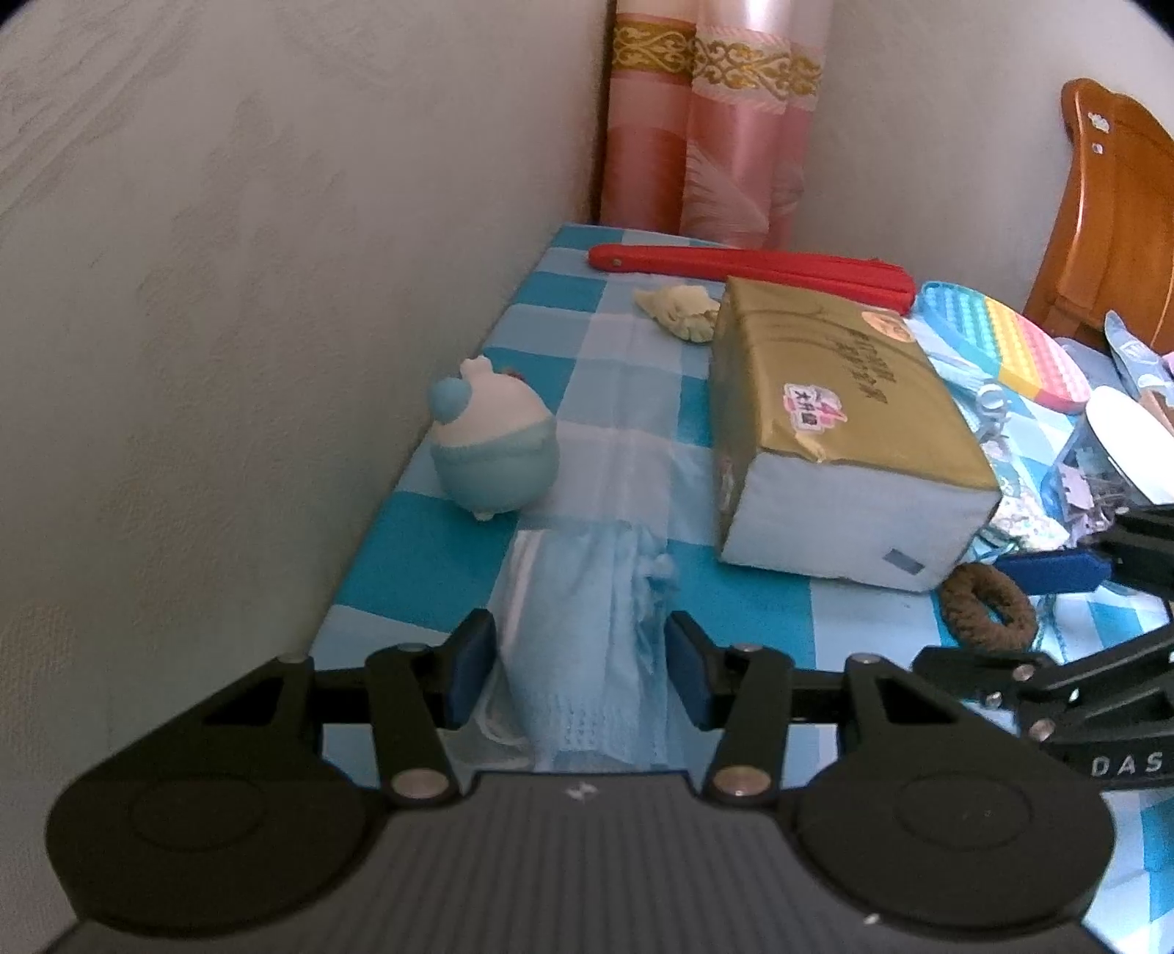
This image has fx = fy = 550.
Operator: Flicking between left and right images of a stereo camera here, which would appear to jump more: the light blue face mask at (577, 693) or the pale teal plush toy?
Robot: the light blue face mask
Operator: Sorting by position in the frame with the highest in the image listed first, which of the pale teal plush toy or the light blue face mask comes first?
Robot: the pale teal plush toy
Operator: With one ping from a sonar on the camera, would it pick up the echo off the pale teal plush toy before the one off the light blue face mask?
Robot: no
